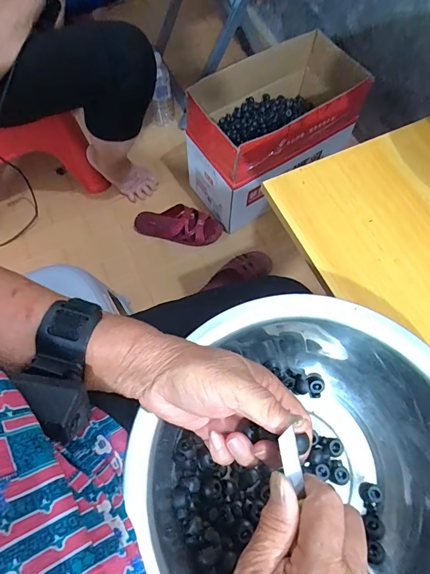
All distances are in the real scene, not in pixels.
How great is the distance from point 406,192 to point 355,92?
476 millimetres

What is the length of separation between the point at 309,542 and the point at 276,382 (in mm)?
99

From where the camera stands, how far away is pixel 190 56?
144.7 cm

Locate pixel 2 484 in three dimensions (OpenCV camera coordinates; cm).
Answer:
(-9.6, 8.9, 16.1)

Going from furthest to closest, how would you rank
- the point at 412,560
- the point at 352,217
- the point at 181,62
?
the point at 181,62 → the point at 352,217 → the point at 412,560

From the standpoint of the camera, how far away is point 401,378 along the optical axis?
1.099ft

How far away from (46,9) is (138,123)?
0.717 ft

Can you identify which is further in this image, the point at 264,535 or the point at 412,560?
the point at 412,560

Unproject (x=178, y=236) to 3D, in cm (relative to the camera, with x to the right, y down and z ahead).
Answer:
(-9.6, -13.5, 95.3)

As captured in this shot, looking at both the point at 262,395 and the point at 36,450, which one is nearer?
the point at 36,450

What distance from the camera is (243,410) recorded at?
237mm

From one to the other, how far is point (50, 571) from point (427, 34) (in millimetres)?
1070

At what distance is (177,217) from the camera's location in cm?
96.6

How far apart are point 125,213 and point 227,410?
0.856 m

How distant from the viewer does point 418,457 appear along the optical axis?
1.083ft

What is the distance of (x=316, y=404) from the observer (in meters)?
0.471

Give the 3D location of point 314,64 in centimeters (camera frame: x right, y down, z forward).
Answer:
(25.3, -56.5, 90.9)

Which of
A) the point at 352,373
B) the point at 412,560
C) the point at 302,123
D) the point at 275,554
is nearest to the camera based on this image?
the point at 275,554

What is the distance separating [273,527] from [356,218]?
335 mm

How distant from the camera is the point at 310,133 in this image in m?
0.802

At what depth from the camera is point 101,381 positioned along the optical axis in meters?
0.259

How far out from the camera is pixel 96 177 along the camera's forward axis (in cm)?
100.1

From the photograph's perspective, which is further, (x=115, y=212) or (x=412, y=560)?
(x=115, y=212)
